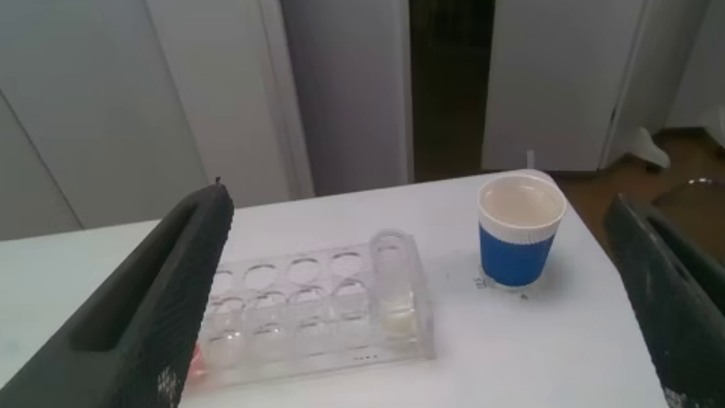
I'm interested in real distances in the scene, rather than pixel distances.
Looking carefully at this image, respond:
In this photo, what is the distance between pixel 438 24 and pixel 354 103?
1.738 meters

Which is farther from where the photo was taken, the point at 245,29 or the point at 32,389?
the point at 245,29

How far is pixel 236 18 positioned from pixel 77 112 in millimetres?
601

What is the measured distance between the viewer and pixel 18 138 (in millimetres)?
1278

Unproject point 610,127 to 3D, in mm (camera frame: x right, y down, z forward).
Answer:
(797, -243, 1553)

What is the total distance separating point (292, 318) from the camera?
0.390m

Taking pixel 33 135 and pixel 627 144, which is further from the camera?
pixel 627 144

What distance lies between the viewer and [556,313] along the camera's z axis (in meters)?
0.432

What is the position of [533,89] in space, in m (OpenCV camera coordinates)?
(0.532, -0.351, 1.515)

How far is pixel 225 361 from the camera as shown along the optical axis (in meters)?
0.398

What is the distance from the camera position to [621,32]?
1368mm

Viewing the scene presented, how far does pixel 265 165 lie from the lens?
113.7cm

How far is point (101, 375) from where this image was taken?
2.83 inches

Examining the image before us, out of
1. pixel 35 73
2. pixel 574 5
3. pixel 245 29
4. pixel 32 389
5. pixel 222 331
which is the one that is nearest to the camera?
pixel 32 389

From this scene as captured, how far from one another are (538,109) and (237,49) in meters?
0.989

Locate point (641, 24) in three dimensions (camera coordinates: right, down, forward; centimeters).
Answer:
(77.0, -49.3, 134.3)

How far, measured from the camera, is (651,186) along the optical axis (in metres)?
1.640

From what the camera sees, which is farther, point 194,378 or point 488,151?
point 488,151

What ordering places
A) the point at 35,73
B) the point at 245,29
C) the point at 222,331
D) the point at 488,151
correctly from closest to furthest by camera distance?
the point at 222,331 → the point at 245,29 → the point at 35,73 → the point at 488,151

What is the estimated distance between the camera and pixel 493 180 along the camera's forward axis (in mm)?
450

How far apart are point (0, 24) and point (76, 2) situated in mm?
180

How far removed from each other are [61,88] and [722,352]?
1419 mm

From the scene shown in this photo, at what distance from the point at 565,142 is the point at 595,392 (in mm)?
1377
